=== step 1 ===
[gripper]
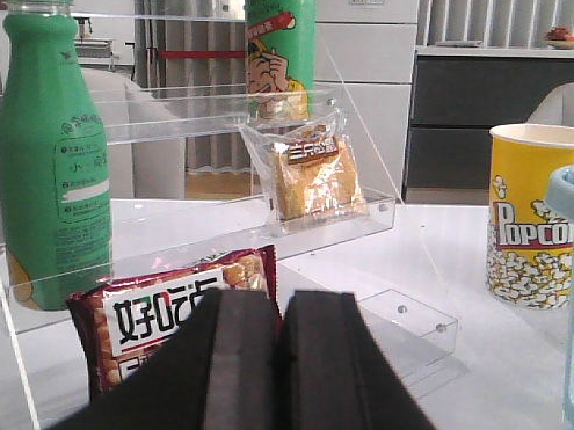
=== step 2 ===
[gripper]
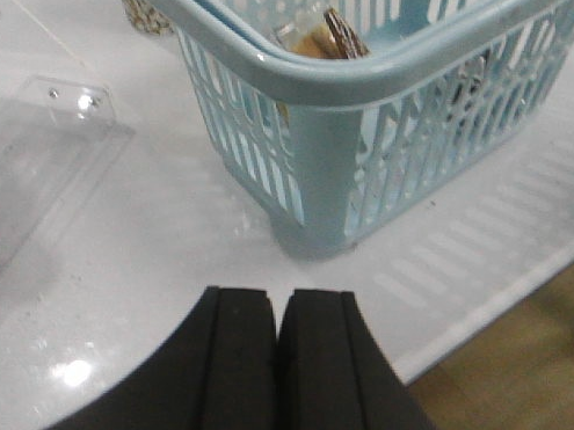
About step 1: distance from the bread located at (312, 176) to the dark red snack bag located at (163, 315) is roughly eight inches
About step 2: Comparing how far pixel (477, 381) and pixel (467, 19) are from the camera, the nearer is pixel (467, 19).
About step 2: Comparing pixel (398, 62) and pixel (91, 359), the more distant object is pixel (91, 359).
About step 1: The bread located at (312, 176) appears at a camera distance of twenty inches.
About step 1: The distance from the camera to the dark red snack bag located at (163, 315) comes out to fourteen inches.
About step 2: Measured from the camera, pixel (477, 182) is eighteen inches away.
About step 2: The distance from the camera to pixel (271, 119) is thirteen inches.
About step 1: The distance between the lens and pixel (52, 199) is thirteen inches.
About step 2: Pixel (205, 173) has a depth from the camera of nineteen inches.
